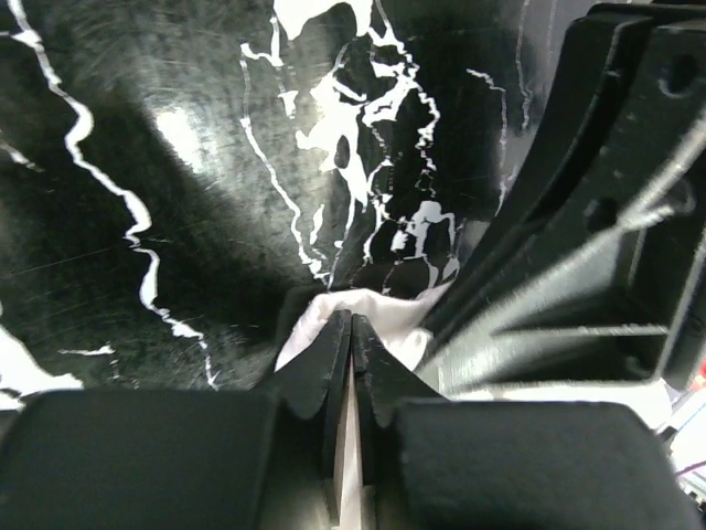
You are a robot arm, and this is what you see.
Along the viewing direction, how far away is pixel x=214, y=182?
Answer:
11.1 cm
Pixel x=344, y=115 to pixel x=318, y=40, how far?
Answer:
2.1 cm
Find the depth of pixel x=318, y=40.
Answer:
11.1 cm
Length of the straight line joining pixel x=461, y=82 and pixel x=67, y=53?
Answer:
11.1 cm
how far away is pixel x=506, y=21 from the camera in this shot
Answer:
14.3 cm
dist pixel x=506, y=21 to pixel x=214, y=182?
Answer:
11.1 cm
